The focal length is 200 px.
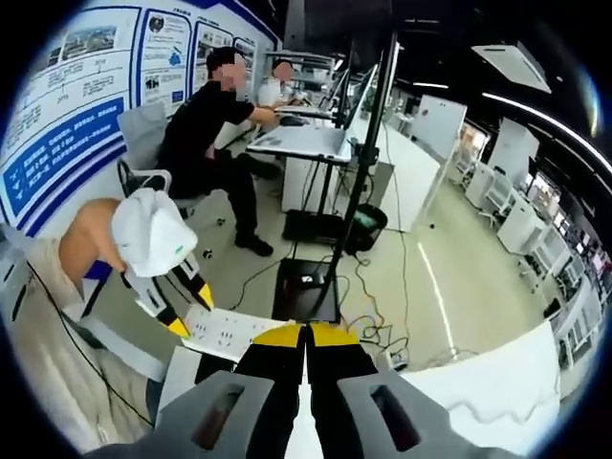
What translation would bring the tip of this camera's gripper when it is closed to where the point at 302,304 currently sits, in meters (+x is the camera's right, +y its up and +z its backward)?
(-0.025, -0.338, -0.928)

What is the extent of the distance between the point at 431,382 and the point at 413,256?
1.514 meters

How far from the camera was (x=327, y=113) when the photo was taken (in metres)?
0.837

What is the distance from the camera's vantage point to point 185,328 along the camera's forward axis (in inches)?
8.53

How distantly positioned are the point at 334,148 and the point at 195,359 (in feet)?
1.830

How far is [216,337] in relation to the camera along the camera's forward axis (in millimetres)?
240

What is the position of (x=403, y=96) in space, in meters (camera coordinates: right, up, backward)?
(2.437, 3.405, -3.727)

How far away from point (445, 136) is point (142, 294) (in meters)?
2.219

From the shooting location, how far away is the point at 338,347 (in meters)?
0.079

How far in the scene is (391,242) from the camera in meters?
1.645

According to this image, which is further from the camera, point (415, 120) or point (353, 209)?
point (415, 120)

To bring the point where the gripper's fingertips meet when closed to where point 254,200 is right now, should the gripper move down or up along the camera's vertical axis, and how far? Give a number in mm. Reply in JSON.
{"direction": "up", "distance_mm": 260}

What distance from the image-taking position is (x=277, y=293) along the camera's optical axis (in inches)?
44.28

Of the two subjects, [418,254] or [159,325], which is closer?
[159,325]

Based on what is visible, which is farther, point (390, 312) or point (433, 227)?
point (433, 227)

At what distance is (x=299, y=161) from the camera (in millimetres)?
1429

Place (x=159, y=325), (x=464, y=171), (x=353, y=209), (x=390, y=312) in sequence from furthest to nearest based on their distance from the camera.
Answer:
(x=464, y=171)
(x=390, y=312)
(x=159, y=325)
(x=353, y=209)

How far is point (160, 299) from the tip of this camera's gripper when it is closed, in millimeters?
192

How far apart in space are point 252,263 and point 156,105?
1312mm

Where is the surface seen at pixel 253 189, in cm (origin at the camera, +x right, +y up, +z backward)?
(-31.4, 26.3, -119.1)

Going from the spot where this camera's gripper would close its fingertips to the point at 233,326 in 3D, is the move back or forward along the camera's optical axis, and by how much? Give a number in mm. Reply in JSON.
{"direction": "forward", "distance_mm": 133}

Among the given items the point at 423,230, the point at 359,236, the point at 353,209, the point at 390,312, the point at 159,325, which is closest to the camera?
the point at 353,209

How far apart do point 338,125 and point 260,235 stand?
99.3 cm

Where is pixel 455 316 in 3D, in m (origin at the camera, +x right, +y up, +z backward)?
(1.137, -0.630, -1.111)

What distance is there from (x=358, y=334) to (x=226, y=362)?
3.149 ft

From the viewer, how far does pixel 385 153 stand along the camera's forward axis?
1.428 m

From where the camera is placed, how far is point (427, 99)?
1.677 m
